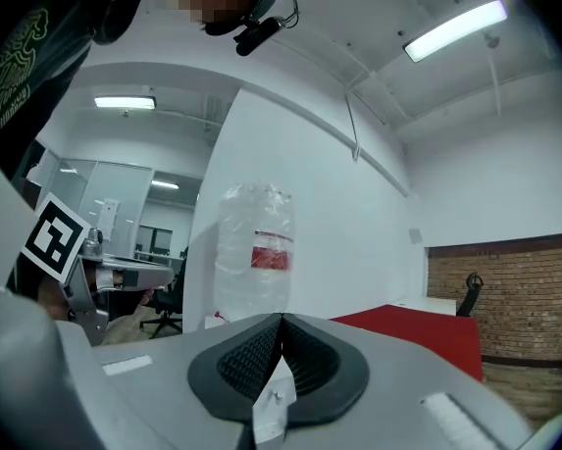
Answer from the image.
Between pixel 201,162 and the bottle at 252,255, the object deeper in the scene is pixel 201,162.
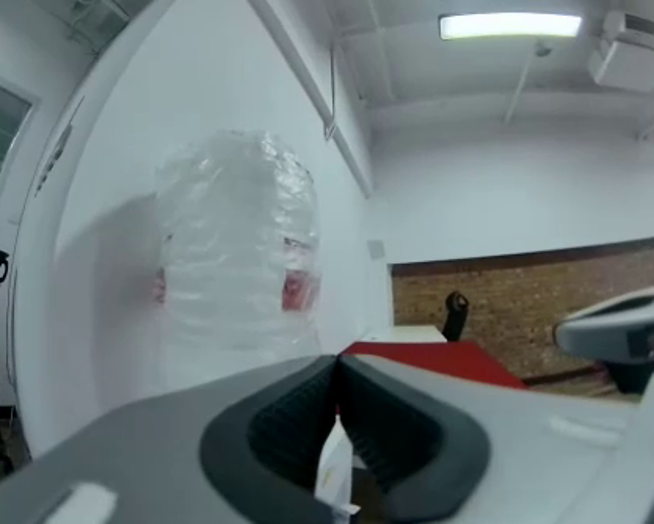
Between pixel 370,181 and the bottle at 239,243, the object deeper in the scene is pixel 370,181.
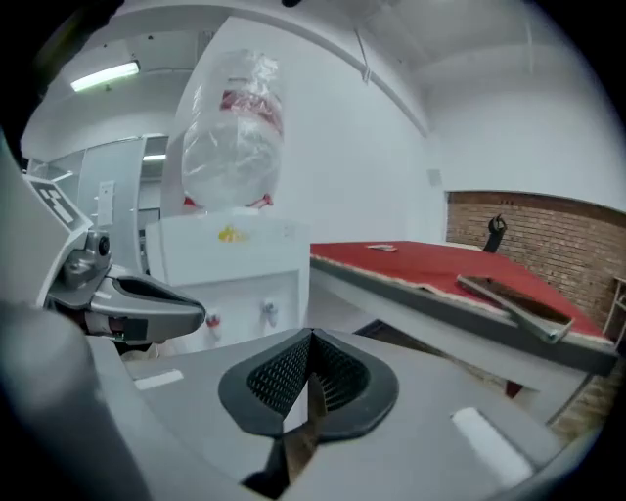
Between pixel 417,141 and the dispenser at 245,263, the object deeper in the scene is pixel 417,141.
